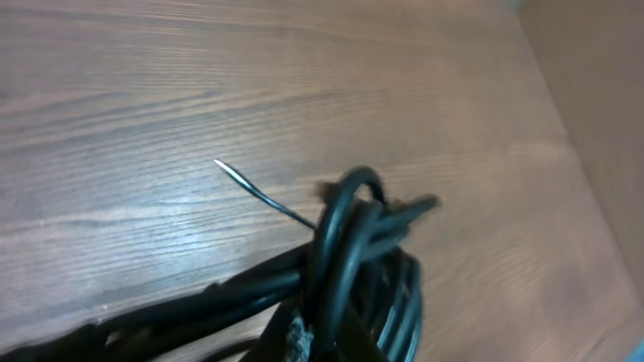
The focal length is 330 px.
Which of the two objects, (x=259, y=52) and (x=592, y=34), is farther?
(x=592, y=34)

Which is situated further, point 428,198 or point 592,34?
point 592,34

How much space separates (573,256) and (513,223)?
0.551 ft

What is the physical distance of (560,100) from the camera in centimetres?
74.0

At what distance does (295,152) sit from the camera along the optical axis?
404 mm

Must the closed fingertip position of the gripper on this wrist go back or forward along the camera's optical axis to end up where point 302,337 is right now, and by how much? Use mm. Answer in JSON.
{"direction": "back", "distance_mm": 21}

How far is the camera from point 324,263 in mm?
78

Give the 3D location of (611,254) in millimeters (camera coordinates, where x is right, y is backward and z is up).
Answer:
(599, -673, -153)

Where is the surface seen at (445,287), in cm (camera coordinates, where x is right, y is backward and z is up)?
(16.9, -45.2, -14.7)

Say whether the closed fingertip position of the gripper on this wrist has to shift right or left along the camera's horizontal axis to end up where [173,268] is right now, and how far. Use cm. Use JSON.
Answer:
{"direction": "left", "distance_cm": 14.1}

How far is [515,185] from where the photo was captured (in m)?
0.59

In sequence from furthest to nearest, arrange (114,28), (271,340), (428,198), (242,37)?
(428,198) → (242,37) → (114,28) → (271,340)

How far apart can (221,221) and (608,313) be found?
0.72m

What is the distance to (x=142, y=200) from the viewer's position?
12.32 inches

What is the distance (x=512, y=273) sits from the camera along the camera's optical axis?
52.1 centimetres

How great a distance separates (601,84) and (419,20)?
420 millimetres

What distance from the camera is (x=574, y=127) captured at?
723mm

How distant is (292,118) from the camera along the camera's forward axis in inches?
16.38

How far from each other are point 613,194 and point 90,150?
910 millimetres

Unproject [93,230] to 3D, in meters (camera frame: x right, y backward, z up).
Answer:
(-0.205, -0.289, -0.044)

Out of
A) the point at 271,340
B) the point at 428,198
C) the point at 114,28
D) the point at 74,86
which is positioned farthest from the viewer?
the point at 428,198

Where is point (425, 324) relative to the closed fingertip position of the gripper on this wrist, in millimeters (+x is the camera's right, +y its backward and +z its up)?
(132, -323, -150)

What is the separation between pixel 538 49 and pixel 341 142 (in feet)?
2.10

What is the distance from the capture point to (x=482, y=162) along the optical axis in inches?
22.33

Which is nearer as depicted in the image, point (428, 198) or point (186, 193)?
point (186, 193)

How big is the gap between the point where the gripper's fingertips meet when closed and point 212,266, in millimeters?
259

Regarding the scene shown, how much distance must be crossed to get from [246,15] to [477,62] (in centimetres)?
46.8
